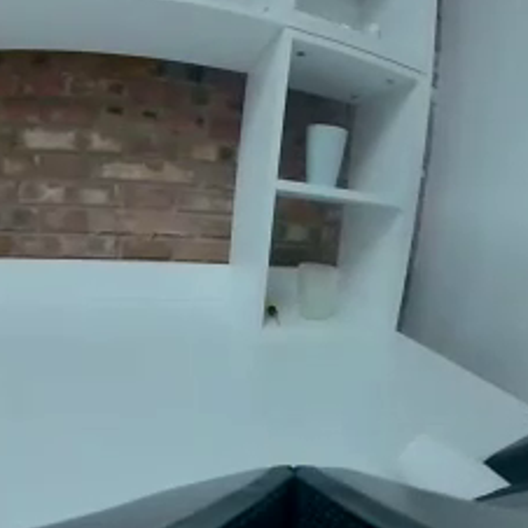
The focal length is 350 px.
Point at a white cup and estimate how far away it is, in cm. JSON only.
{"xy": [323, 141], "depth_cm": 63.3}
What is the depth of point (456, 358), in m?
0.981
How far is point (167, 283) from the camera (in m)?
0.732
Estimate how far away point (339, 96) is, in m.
0.739
